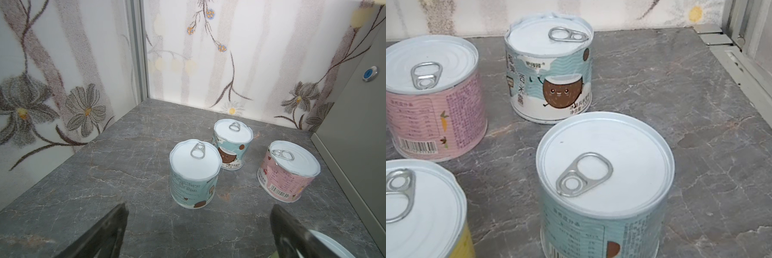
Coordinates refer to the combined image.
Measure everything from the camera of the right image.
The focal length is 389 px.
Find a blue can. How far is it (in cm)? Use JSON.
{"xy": [602, 195], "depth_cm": 19.5}
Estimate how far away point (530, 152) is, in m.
0.307
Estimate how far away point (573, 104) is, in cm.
33.1
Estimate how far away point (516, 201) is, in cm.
26.8
